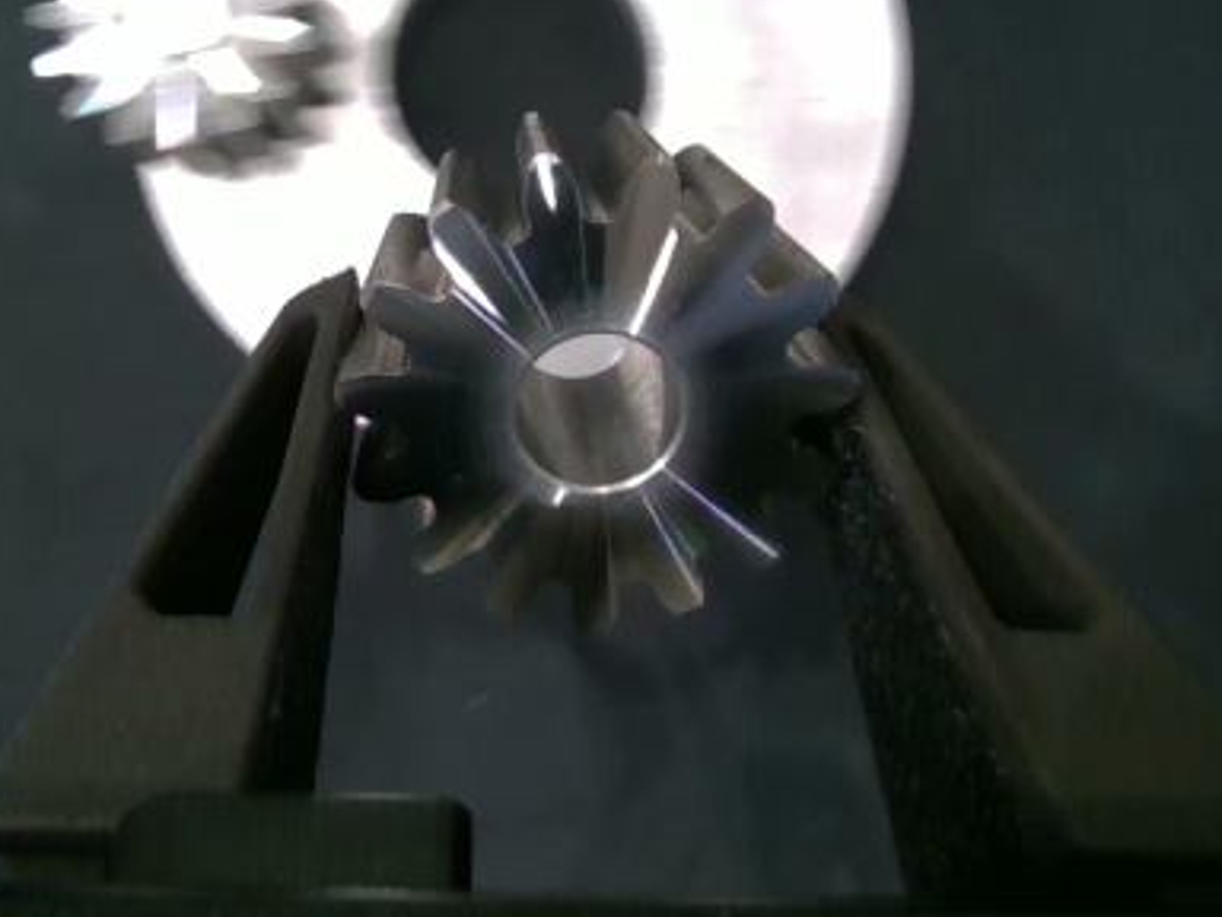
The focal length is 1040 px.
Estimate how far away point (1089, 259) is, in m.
0.195
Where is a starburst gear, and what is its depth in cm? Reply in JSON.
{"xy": [631, 444], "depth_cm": 10.1}
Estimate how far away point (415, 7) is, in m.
0.195
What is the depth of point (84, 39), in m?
0.162
